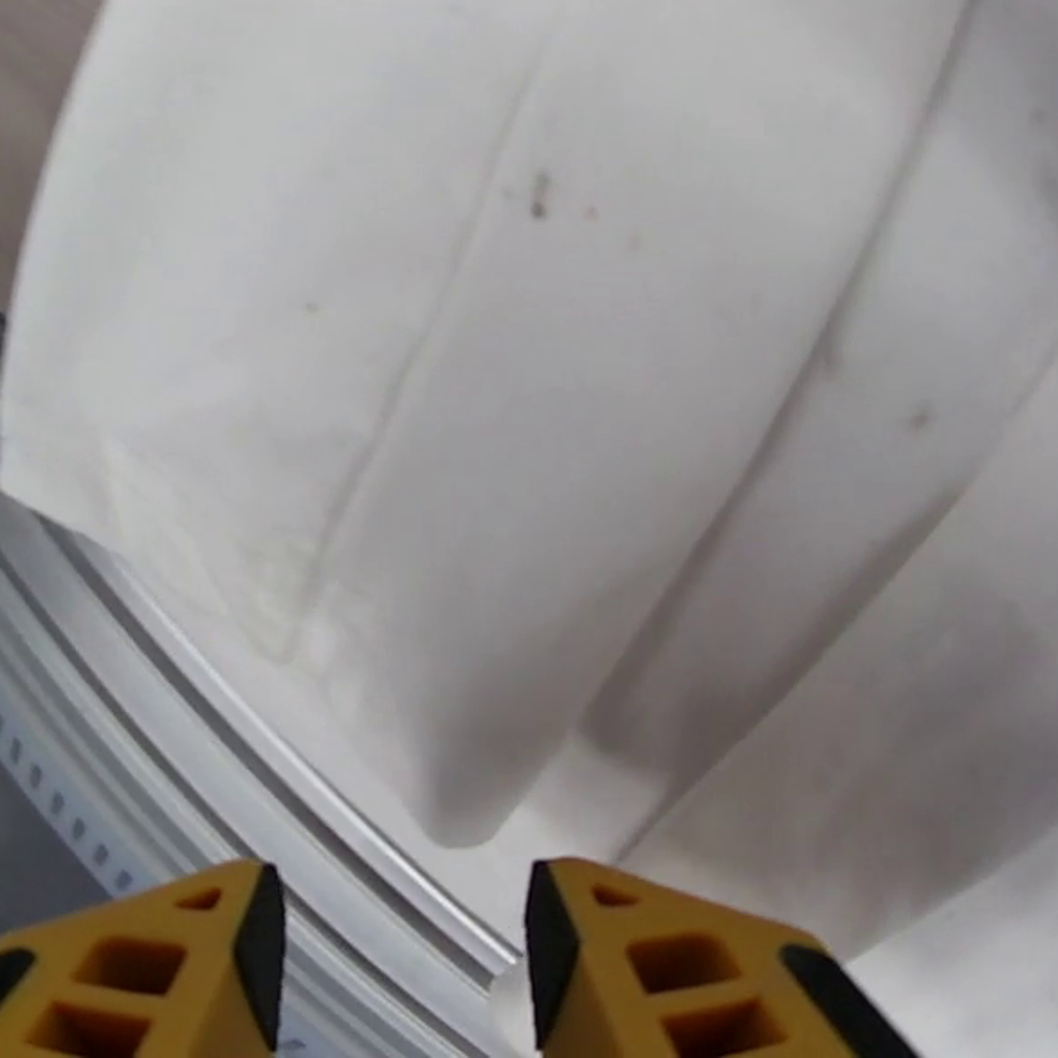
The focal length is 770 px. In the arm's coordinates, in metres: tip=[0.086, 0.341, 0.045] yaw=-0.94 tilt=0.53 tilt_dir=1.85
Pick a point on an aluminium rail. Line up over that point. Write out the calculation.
Aluminium rail: at (62, 684)
Going straight down, the gripper lands at: (537, 762)
Offset right in the image ≈ -0.132 m
Offset up in the image ≈ -0.023 m (measured in the arm's xy plane; from this camera angle, the point appears above the landing spot)
Image right, in the arm's axes = (cos(yaw), sin(yaw)) = (cos(-0.94), sin(-0.94)) = (0.590, -0.808)
Image up, in the arm's axes = (-sin(yaw), cos(yaw)) = (0.808, 0.590)
Move = offset right · image right + offset up · image up = -0.132 · (0.590, -0.808) + (-0.023) · (0.808, 0.590) = (-0.096, 0.093) m
New position = tip + move = (0.086, 0.341) + (-0.096, 0.093) = (-0.010, 0.434) m
Distance to move = √((-0.096)² + 0.093²) = 0.134 m
Lined up already (within 0.02 m)? 0.134 ≥ 0.02, so no
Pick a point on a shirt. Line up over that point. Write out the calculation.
Shirt: at (566, 377)
Going straight down, the gripper lands at: (537, 762)
Offset right in the image ≈ 0.002 m
Offset up in the image ≈ 0.062 m
Image right, in the arm's axes = (cos(yaw), sin(yaw)) = (cos(-0.94), sin(-0.94)) = (0.590, -0.808)
Image up, in the arm's axes = (-sin(yaw), cos(yaw)) = (0.808, 0.590)
Move = offset right · image right + offset up · image up = 0.002 · (0.590, -0.808) + 0.062 · (0.808, 0.590) = (0.051, 0.035) m
New position = tip + move = (0.086, 0.341) + (0.051, 0.035) = (0.137, 0.376) m
Distance to move = √(0.051² + 0.035²) = 0.062 m
Lined up already (within 0.02 m)? 0.062 ≥ 0.02, so no
